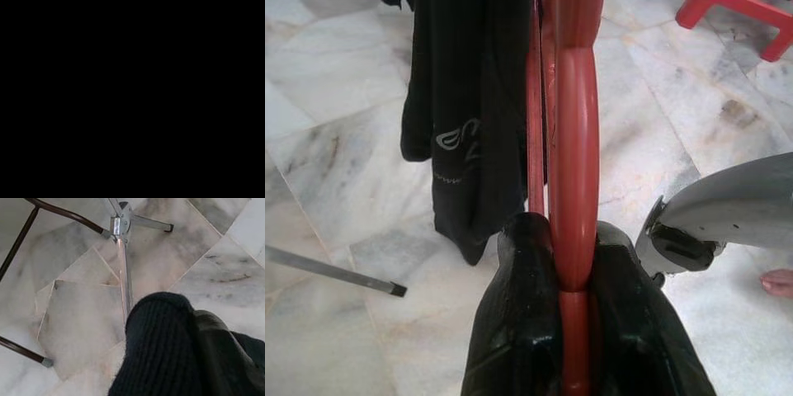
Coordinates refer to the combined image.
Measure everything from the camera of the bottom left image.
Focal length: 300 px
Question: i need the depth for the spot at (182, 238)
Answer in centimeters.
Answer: 93.5 cm

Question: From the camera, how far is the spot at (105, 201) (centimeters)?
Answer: 57.9 cm

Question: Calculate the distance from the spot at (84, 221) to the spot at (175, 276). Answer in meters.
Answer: 0.336 m

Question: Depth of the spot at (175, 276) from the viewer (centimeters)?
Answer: 88.3 cm

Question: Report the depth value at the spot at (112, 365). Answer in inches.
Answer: 31.9 in

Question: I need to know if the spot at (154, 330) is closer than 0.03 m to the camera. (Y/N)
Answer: N

